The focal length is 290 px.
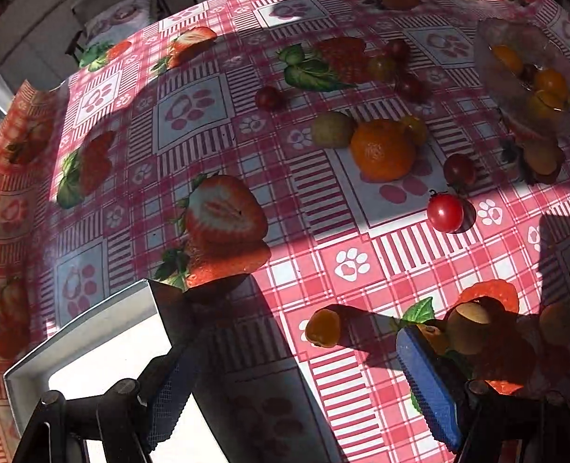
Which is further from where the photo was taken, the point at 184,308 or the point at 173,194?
the point at 173,194

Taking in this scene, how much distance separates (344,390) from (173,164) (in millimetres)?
194

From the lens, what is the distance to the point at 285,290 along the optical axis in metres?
0.159

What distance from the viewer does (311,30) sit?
241 mm

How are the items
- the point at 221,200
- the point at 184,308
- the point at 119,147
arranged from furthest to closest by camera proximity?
the point at 119,147 > the point at 221,200 > the point at 184,308

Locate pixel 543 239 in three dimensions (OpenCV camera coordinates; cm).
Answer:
(17.0, 0.2, 13.5)

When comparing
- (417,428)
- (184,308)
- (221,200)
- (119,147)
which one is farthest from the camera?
(119,147)

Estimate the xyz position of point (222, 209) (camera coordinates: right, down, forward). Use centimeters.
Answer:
(-4.0, -1.4, 18.4)

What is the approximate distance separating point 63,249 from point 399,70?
0.321m

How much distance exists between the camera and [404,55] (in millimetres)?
191

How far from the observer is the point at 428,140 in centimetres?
17.5

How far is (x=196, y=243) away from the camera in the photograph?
0.586ft

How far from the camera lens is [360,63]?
0.693 feet

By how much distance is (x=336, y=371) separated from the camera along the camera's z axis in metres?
0.138

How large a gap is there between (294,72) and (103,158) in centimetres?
19.1

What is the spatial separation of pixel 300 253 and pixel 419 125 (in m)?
0.111

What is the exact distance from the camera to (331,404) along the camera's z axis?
0.132m

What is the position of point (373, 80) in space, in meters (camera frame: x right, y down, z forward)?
(0.068, -0.122, 0.202)

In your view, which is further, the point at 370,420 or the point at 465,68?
the point at 465,68

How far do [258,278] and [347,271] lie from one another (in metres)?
0.051

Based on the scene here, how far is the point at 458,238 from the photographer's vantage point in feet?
0.489

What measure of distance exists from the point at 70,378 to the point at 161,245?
5.34 inches

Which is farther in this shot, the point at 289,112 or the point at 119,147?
the point at 119,147
